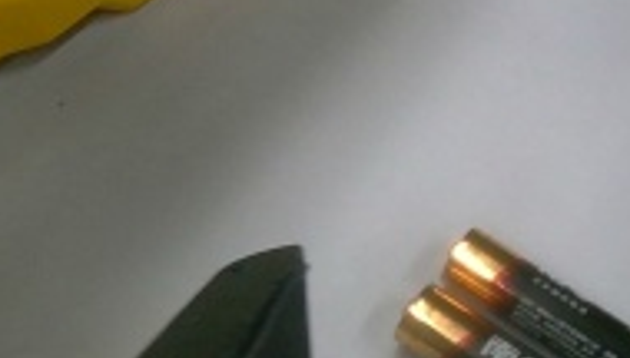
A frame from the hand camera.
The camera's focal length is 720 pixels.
Between pixel (591, 243) and pixel (227, 97), the object deeper in the scene is pixel (227, 97).
From the viewpoint of this photo, pixel (628, 349) is 5 inches away.
Seen from the camera, of pixel (150, 286) and pixel (406, 28) the further one is pixel (406, 28).
Pixel (290, 213) and pixel (628, 349) sit about 3 inches from each other.
The distance from pixel (4, 323) to pixel (227, 97) is 3 inches.
